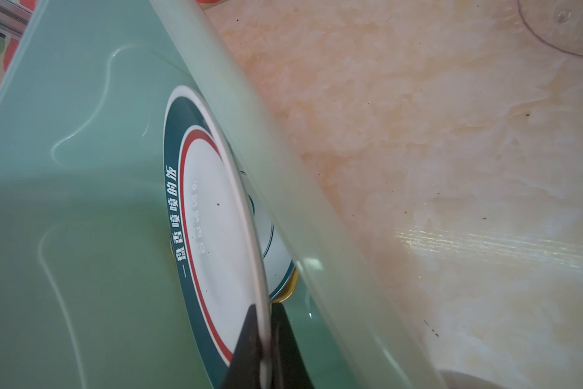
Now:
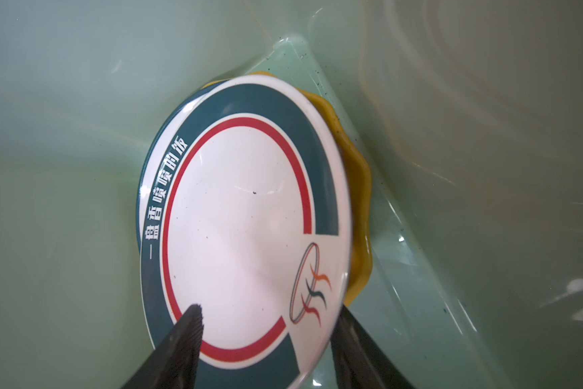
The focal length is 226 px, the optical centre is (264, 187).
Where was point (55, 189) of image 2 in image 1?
[118, 226]
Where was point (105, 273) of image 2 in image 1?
[154, 276]
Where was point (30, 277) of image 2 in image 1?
[115, 280]
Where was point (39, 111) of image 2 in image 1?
[107, 180]
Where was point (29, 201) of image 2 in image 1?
[106, 235]
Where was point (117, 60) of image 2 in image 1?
[151, 143]
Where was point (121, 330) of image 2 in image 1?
[169, 311]
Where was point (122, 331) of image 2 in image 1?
[170, 312]
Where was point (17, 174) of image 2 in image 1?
[98, 220]
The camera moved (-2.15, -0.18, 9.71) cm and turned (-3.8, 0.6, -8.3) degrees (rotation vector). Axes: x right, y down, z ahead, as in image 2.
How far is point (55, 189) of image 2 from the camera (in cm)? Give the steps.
In image 1: (118, 226)
Lens distortion: small
Corrected for the turn = (118, 226) rotated by (3.8, -0.6, 8.3) degrees = (113, 189)
Shift in x = 113 - 55 = 58 px
Pixels from centre = 113 - 264 = -151 px
Depth = (focal length * move right - pixels from centre * move ahead) / shift = (226 * (-2.15) - (-151) * 9.71) / 58 = (-485.9 - (-1466.21)) / 58 = 980.31 / 58 = 16.9 cm
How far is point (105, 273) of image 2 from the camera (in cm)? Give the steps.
In image 1: (154, 276)
Lens distortion: small
Corrected for the turn = (154, 276) rotated by (3.8, -0.6, 8.3) degrees = (143, 243)
Shift in x = 143 - 105 = 38 px
Pixels from centre = 143 - 264 = -121 px
Depth = (focal length * move right - pixels from centre * move ahead) / shift = (226 * (-2.15) - (-121) * 9.71) / 38 = (-485.9 - (-1174.91)) / 38 = 689.01 / 38 = 18.1 cm
